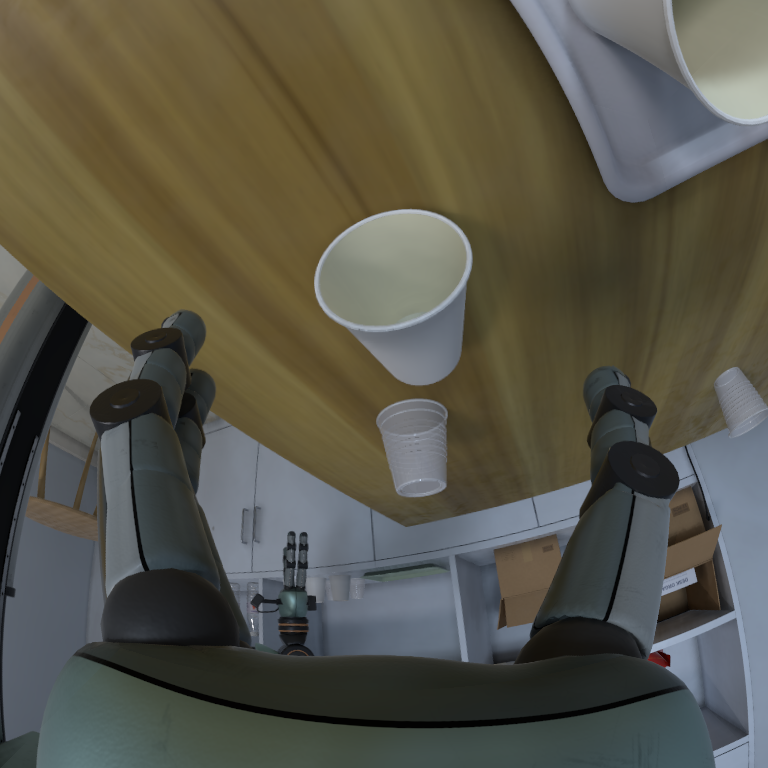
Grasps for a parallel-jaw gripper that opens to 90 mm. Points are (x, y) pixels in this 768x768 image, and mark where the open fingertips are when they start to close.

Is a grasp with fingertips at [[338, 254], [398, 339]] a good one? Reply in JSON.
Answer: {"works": true}

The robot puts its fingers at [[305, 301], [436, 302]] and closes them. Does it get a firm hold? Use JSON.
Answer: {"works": false, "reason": "slips"}

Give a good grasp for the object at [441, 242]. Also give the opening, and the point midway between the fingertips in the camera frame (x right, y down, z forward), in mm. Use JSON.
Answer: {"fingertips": [[391, 259], [401, 300]], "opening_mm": 27, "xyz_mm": [6, -49, 182]}

